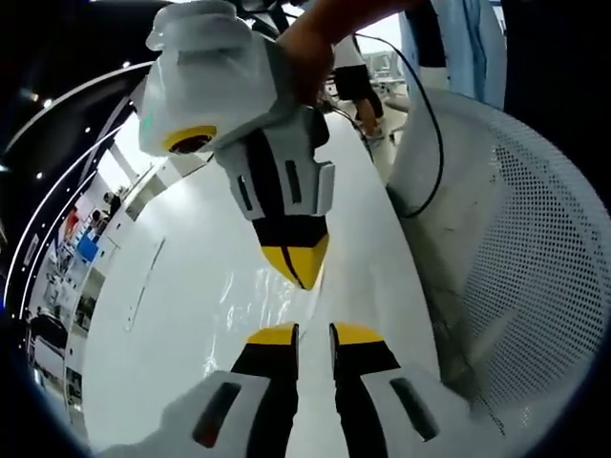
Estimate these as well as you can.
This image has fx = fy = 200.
The difference in camera distance, the point at (x=172, y=165) minus the point at (x=355, y=156), is 220 cm.
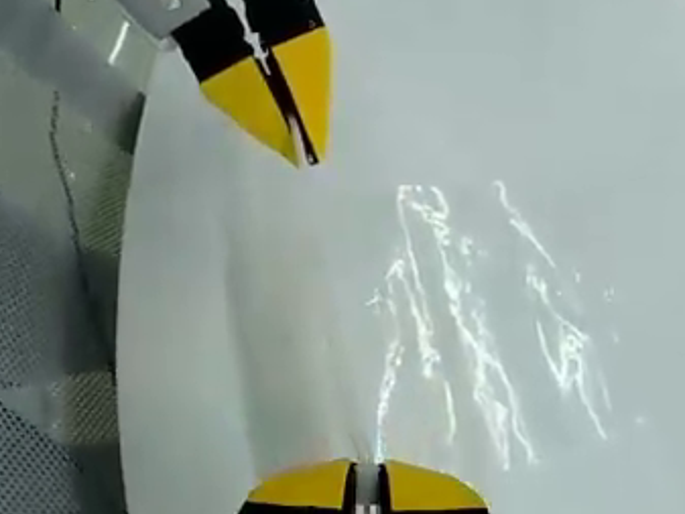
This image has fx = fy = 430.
The difference in camera distance, the point at (x=606, y=59) minus the point at (x=431, y=496), is 27 cm.
